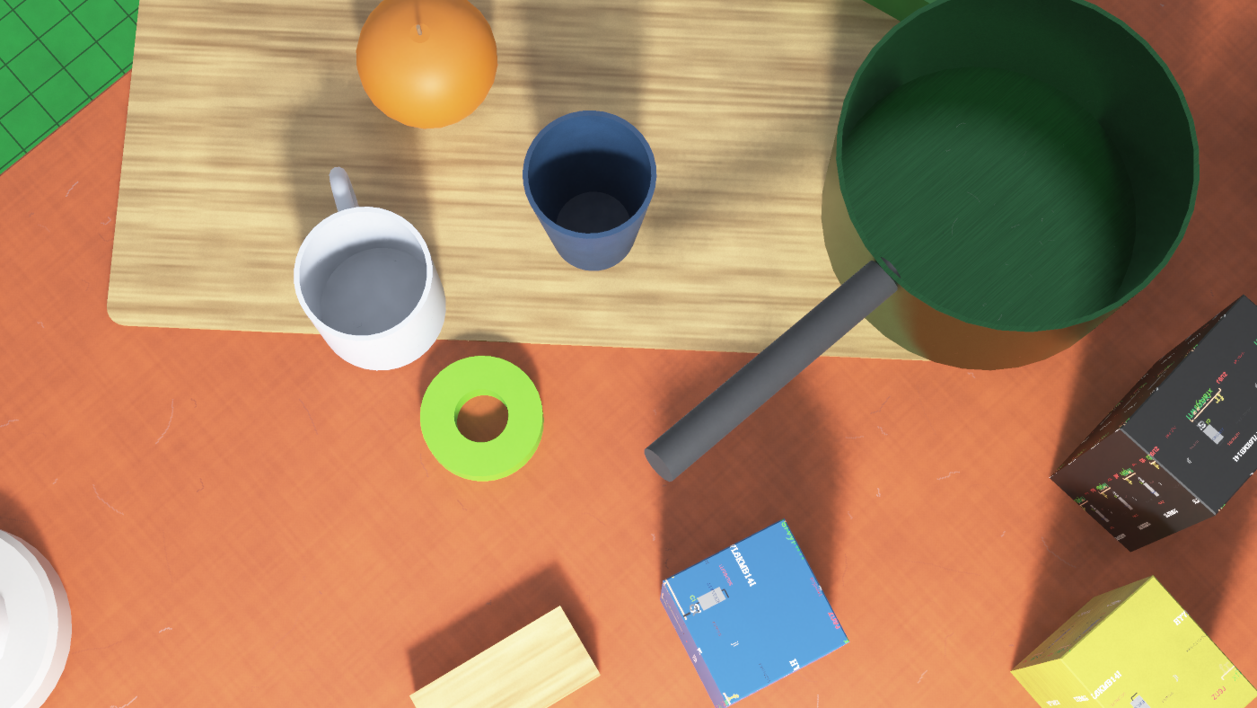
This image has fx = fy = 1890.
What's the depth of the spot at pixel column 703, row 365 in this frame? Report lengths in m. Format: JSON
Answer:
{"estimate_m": 1.136}
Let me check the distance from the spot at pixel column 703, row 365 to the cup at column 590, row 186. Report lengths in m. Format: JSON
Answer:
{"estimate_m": 0.128}
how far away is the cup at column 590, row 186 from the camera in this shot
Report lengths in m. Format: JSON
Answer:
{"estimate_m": 1.145}
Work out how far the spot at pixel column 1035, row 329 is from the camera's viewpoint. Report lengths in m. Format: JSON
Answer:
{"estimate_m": 1.020}
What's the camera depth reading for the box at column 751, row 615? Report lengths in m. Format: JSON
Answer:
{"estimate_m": 0.987}
